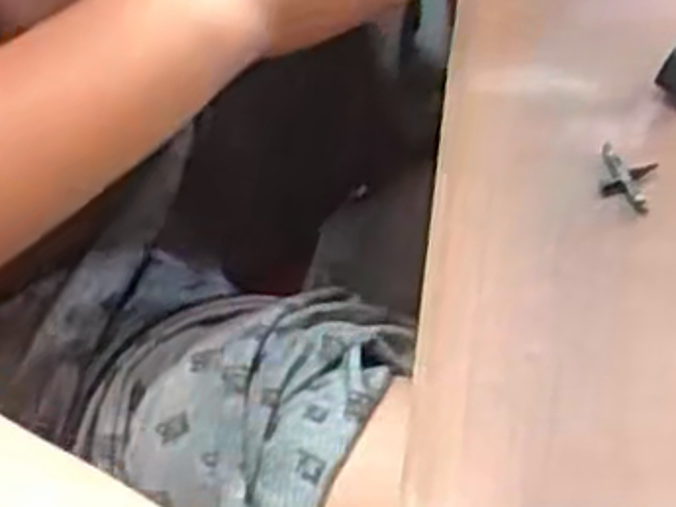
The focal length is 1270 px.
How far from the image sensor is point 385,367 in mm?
557

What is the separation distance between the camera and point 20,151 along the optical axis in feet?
1.665

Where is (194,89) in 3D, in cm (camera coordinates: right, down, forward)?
(-5.5, -6.4, 51.4)

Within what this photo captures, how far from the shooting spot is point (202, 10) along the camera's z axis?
50.1 cm

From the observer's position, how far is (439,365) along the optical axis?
1.265ft

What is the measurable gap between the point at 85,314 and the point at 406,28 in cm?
25.3

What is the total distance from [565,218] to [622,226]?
19 mm

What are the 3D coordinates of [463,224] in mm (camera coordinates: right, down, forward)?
(41, -10, 419)

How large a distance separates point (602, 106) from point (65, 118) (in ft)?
0.671

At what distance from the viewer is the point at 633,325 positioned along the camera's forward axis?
38.6 centimetres

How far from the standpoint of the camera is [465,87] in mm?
461

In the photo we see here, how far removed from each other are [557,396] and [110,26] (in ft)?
0.759

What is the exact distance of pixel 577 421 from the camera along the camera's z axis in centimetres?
36.6

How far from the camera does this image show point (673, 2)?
482 mm

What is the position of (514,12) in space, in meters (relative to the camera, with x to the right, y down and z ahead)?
(0.068, -0.092, 0.490)

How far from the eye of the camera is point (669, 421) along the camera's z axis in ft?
1.190

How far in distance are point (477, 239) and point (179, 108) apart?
0.157 metres
